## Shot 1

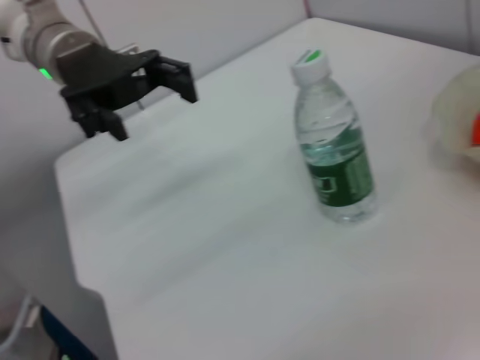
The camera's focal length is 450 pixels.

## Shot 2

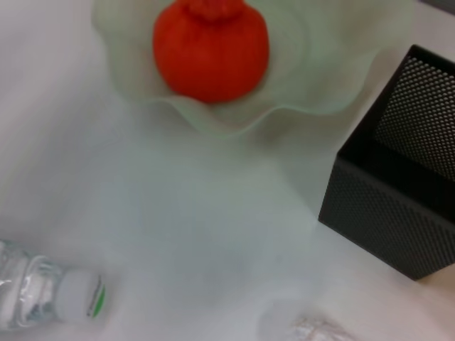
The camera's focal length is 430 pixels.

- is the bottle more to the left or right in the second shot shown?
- left
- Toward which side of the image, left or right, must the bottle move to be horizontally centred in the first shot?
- left
